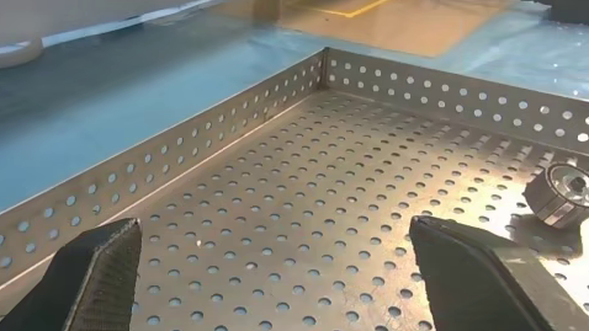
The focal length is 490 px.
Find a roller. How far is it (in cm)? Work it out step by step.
Position in the image: (564, 196)
Endpoints: (544, 170), (582, 220)
Span in the image = sqrt((582 - 544)**2 + (220 - 170)**2) = 63 px
True span ~ 3.4 cm
Depth = focal length * true span / span in the image = 490 * 3.4 / 63 = 26.4 cm
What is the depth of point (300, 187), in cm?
32.8
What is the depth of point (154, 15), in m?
0.702
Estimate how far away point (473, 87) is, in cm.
38.9
